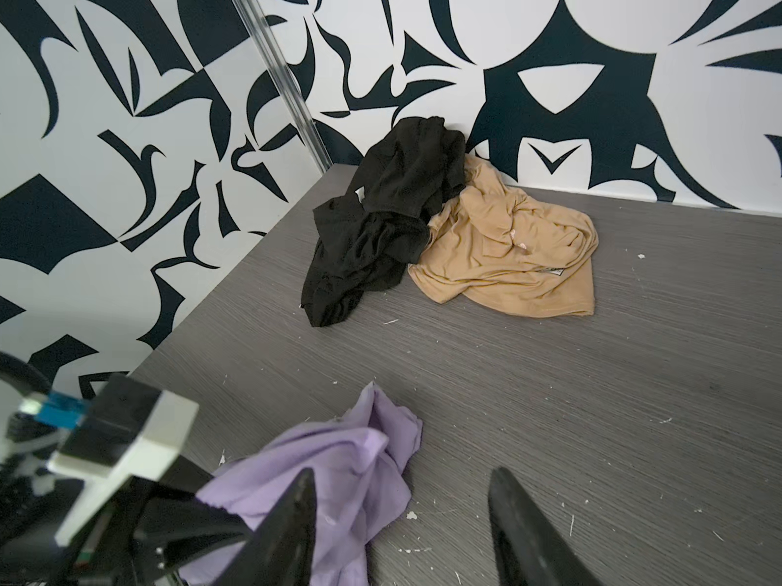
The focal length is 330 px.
fingertips to the lavender cloth seen at <359, 449> (inches) = 8.9
